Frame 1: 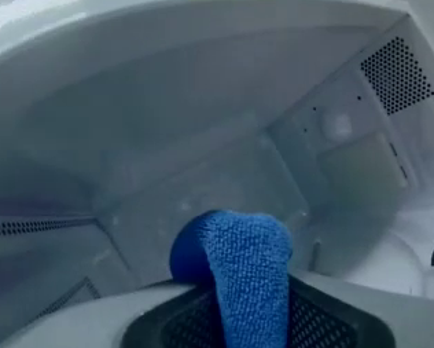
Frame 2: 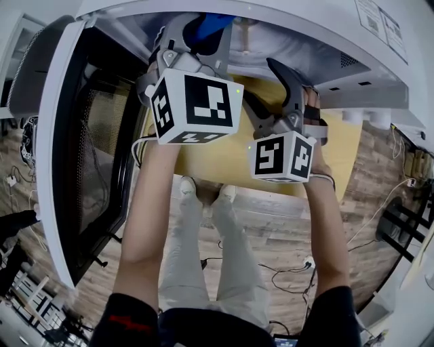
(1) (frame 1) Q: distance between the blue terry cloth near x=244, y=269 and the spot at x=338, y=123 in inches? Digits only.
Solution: 8.2
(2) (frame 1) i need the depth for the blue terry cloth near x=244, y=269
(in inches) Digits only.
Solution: 2.7
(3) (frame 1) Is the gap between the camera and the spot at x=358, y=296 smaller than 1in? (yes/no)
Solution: No.
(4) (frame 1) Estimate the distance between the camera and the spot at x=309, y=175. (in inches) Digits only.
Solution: 11.4
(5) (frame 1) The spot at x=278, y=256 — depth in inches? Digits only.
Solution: 2.7
